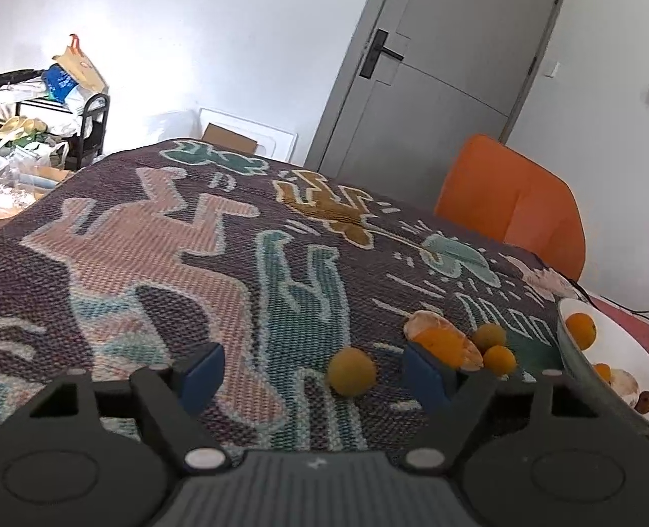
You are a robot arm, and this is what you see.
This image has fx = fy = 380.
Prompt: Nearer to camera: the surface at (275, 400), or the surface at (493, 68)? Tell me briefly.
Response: the surface at (275, 400)

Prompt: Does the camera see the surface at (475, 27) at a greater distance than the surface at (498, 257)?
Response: yes

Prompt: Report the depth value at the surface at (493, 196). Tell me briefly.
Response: Looks like 0.81 meters.

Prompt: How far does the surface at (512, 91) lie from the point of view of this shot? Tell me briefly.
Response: Estimated at 1.55 meters.

